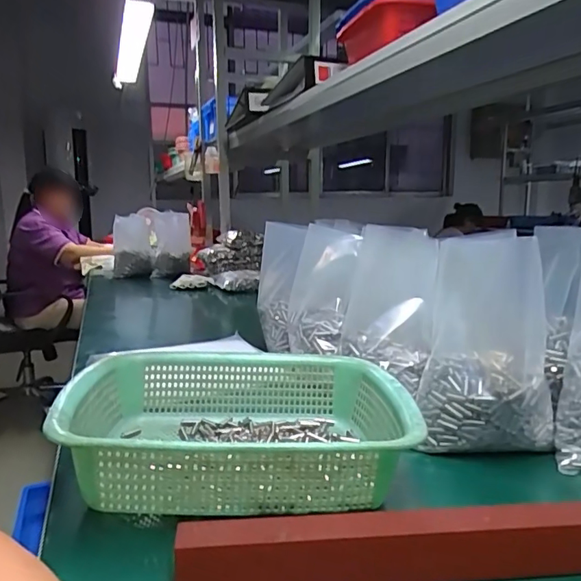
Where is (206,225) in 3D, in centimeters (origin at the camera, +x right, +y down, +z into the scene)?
(-32.0, -24.9, 195.6)

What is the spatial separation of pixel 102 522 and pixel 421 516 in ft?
0.809

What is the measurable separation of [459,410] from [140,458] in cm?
30.6

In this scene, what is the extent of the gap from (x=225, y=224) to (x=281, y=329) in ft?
3.182

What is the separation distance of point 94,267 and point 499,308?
174.4cm

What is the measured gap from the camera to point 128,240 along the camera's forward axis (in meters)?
1.710

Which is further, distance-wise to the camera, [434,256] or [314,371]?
[434,256]

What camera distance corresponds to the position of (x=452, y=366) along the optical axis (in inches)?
20.57

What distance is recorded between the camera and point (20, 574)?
273 mm

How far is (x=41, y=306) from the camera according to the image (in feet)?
7.329

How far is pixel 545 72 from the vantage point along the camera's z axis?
0.786 meters

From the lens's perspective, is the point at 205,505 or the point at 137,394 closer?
the point at 205,505

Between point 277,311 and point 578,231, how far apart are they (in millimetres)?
454

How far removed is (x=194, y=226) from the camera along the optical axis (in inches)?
79.05

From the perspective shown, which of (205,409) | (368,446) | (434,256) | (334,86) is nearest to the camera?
(368,446)

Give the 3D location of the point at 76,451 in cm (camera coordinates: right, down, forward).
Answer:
(-15.1, 11.3, 36.2)

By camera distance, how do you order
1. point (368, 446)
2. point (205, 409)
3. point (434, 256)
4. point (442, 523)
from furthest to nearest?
point (434, 256) → point (205, 409) → point (368, 446) → point (442, 523)

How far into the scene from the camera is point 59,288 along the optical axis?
221.2cm

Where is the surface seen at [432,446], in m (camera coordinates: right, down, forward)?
(0.144, 0.158, 0.520)

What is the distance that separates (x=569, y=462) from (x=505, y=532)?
0.202 metres

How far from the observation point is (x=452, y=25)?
0.621 metres

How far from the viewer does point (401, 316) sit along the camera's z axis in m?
0.587

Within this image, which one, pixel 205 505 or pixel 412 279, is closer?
pixel 205 505
